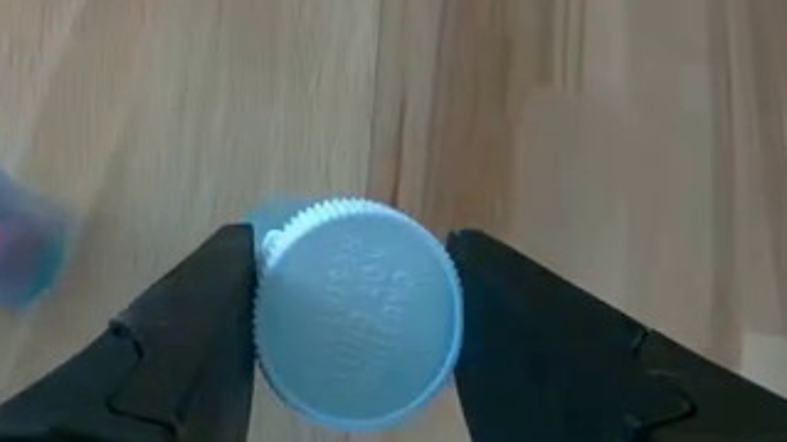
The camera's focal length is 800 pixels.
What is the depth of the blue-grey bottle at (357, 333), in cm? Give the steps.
Physical size ≈ 2.6 cm
Edge pixels: (355, 198), (360, 430)
Size in the image = sqrt((360 - 355)^2 + (430 - 198)^2) = 232 px
Depth = focal length * physical size / size in the image = 800 * 2.6 / 232 = 9.0 cm
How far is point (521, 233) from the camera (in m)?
0.303
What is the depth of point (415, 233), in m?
0.092
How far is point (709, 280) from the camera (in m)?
0.300
